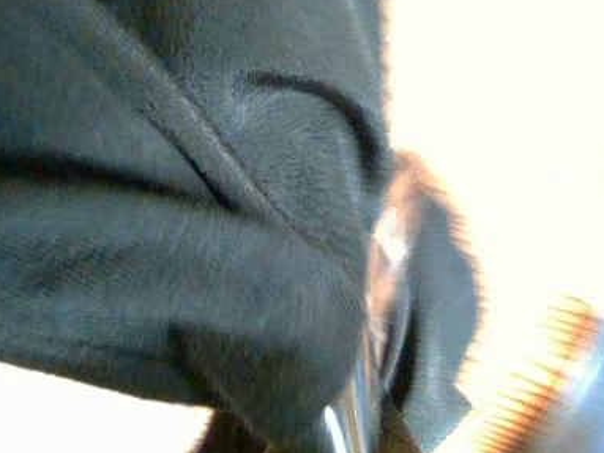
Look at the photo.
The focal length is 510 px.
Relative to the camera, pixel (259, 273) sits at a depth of 11.8 centimetres.
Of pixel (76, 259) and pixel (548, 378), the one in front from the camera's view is pixel (76, 259).
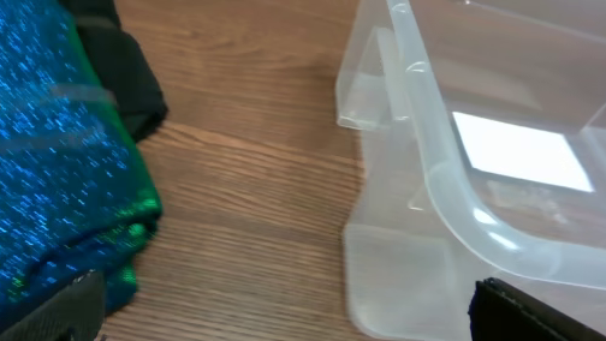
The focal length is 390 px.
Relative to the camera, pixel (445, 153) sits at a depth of 13.5 centimetres.
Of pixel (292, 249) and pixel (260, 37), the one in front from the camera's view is pixel (292, 249).
